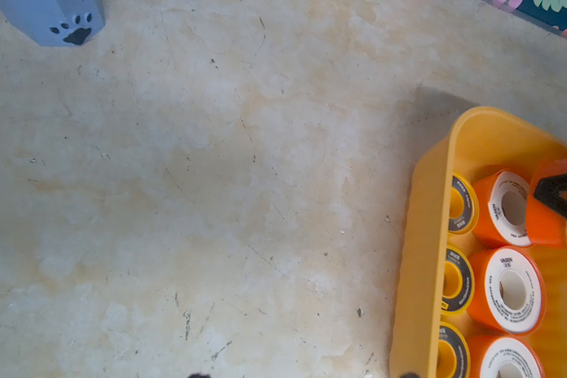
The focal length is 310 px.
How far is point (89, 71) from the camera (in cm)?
22.5
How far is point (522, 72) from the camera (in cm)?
37.5
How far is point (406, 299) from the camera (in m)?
0.233
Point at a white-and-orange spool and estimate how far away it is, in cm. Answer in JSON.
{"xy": [503, 190], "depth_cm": 27.0}
